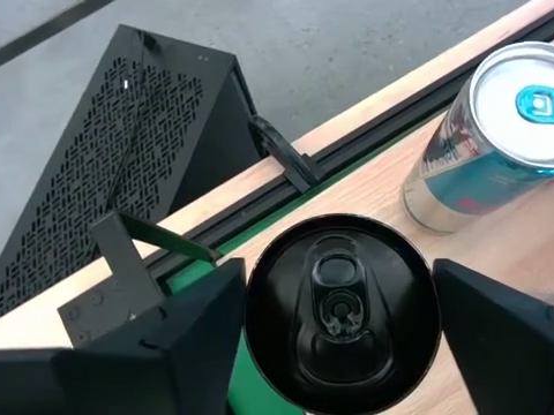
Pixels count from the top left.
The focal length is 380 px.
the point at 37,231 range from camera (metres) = 0.63
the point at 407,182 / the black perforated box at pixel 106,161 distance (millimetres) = 548
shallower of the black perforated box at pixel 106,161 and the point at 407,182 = point at 407,182
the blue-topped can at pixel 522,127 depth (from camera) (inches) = 5
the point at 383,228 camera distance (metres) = 0.11
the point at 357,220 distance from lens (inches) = 4
